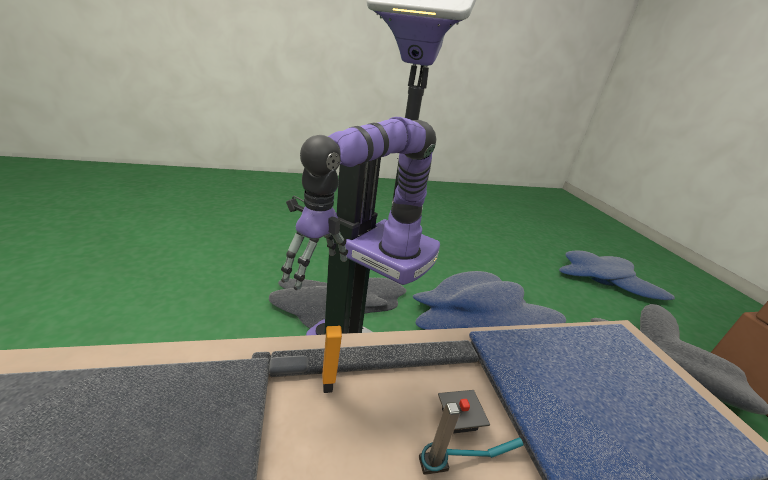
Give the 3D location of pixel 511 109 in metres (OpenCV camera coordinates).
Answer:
(1.759, -1.800, 4.680)

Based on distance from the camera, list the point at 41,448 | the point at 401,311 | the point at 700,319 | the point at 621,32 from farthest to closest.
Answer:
the point at 621,32, the point at 700,319, the point at 401,311, the point at 41,448

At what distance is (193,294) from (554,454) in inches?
87.68

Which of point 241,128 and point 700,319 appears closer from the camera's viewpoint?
point 700,319

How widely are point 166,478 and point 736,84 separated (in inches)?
199.34

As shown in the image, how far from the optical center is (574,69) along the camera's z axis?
456.9 centimetres

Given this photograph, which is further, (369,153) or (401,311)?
(401,311)

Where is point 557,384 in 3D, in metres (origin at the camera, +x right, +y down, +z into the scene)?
(0.478, 0.398, 0.935)

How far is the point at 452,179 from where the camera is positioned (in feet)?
16.544

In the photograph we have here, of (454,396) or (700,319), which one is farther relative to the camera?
(700,319)

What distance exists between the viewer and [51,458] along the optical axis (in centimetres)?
63.9

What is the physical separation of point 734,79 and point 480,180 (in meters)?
2.762

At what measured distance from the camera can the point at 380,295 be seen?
2.436 meters

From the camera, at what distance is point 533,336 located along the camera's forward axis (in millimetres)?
1094

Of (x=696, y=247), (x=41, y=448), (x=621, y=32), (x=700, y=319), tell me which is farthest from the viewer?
(x=621, y=32)

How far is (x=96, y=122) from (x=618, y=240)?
611.9 cm

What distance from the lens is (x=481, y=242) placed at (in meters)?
3.450

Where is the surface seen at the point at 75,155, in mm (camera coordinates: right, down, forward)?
(-3598, -986, 3957)

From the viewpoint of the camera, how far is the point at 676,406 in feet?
3.022

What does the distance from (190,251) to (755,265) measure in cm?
498.8

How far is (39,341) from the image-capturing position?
70.64 inches

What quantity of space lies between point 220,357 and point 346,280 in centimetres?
59.3

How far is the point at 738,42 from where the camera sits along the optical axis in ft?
10.789
